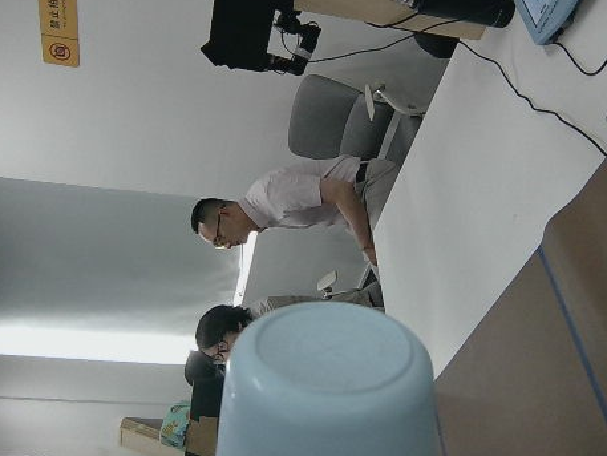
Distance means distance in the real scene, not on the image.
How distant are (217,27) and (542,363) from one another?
0.852 meters

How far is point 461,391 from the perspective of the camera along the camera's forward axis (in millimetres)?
978

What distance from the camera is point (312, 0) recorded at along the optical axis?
116.6cm

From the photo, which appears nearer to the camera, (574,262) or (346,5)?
(574,262)

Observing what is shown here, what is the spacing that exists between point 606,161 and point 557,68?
0.347 metres

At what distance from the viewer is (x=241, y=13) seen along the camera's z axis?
1.184 m

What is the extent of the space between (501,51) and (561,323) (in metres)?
0.616

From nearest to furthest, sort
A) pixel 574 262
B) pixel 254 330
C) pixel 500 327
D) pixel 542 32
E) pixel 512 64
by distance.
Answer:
pixel 254 330
pixel 574 262
pixel 500 327
pixel 542 32
pixel 512 64

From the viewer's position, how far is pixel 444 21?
1188 mm

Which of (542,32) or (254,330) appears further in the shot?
(542,32)

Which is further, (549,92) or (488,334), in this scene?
(549,92)

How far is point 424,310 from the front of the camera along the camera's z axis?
4.605ft

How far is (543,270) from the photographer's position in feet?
2.573

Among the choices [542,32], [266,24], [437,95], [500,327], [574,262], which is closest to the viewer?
[574,262]

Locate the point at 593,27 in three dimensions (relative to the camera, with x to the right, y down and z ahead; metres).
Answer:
(0.427, -0.296, 0.888)

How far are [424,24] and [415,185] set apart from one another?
44.2 centimetres

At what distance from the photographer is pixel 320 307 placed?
0.240 meters

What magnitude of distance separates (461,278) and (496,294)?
0.143 meters

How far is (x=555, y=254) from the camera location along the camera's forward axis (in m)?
0.756

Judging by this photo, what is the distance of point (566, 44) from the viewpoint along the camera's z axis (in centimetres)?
94.7

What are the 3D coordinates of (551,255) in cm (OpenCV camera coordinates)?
(31.0, 3.5, 76.5)

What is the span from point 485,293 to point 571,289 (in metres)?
0.415

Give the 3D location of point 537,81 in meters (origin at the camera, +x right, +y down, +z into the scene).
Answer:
(0.394, -0.247, 1.022)
